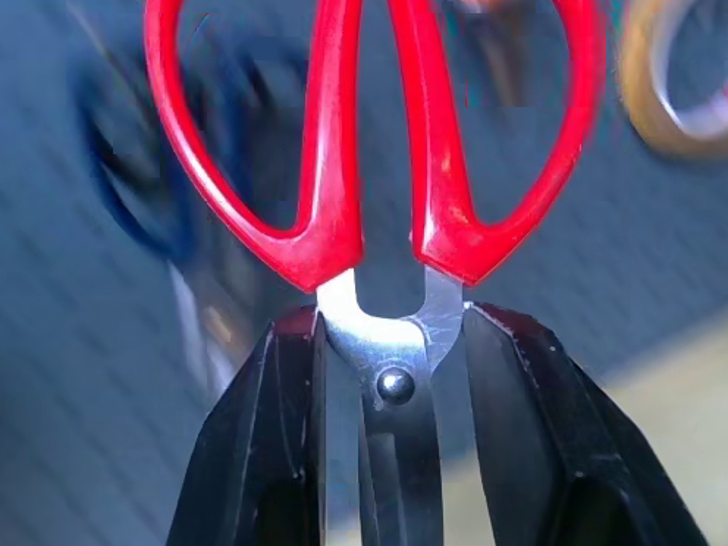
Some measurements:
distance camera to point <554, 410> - 7.4cm
